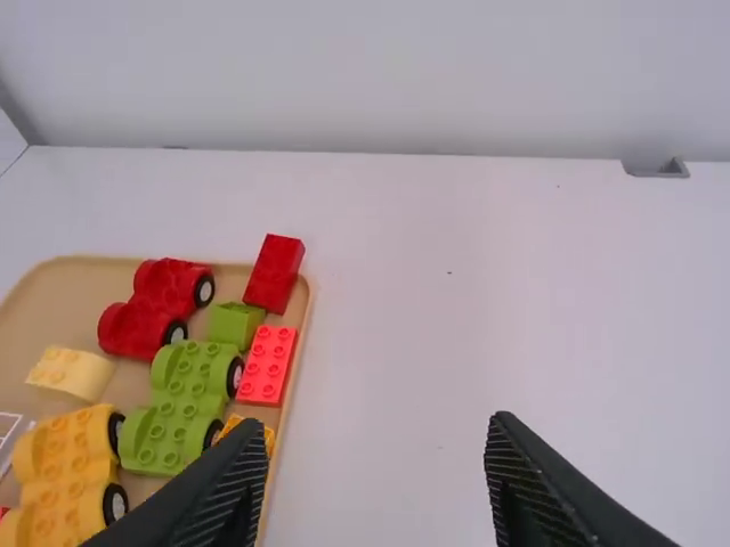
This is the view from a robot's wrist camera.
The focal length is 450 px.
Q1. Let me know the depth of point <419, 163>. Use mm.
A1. 502 mm

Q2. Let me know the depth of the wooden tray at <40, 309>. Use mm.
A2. 383 mm

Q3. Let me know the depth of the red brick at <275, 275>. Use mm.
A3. 363 mm

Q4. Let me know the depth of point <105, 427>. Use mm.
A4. 284 mm

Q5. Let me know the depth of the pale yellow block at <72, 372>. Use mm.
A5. 322 mm

